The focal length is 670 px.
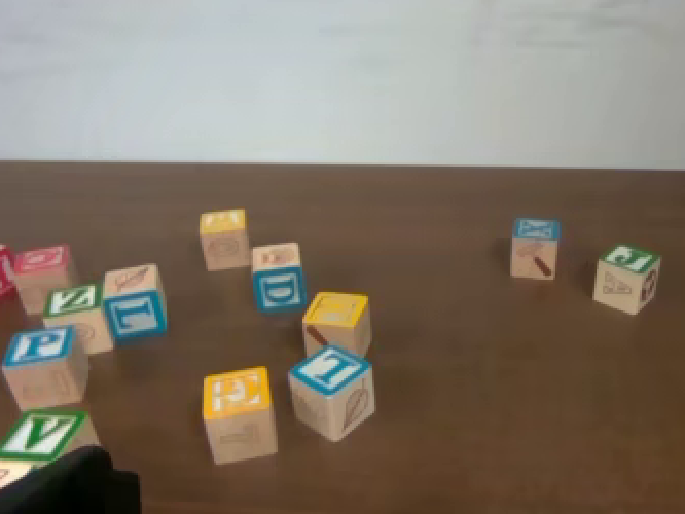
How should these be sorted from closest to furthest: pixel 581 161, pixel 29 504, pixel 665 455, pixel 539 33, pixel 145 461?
pixel 29 504 → pixel 665 455 → pixel 145 461 → pixel 539 33 → pixel 581 161

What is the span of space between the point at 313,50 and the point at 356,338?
0.31 meters

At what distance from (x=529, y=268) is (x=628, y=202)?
153mm

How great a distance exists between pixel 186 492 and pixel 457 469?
0.408 ft

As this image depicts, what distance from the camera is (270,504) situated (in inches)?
12.09

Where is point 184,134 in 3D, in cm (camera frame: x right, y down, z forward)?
(-14.5, -11.5, 65.2)

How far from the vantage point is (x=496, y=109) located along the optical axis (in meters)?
0.58

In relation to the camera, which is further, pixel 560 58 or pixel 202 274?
pixel 560 58

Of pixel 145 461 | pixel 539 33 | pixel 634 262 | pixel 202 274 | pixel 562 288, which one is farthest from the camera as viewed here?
pixel 539 33

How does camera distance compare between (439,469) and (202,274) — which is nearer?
(439,469)

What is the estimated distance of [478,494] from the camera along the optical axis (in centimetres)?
29.8

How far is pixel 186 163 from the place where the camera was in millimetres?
669

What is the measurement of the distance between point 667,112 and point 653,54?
5.5 cm

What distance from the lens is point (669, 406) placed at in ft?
1.08

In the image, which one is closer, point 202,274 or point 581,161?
point 202,274

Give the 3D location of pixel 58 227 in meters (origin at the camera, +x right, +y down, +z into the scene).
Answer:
(-0.222, -0.024, 0.568)

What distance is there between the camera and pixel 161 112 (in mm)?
645

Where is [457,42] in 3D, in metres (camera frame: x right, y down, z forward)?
(0.099, -0.184, 0.559)

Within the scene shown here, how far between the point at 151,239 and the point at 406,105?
0.24 m

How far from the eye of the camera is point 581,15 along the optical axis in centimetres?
52.6

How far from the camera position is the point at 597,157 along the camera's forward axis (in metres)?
0.59

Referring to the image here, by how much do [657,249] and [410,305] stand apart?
192mm

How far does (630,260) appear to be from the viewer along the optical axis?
39.9 centimetres
